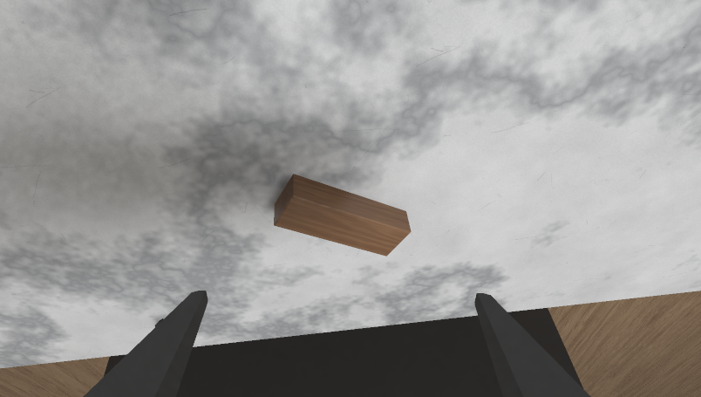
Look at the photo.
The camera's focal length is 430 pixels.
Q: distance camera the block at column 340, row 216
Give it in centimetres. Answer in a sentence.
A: I'd say 23.7 centimetres.
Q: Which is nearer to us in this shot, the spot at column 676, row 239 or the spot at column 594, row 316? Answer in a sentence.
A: The nearer one is the spot at column 676, row 239.
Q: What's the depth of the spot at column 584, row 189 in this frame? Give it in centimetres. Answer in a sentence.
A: I'd estimate 26.6 centimetres.
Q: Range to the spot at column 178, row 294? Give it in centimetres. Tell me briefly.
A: Depth: 31.2 centimetres.
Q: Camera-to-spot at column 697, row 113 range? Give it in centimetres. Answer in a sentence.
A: The depth is 22.9 centimetres.
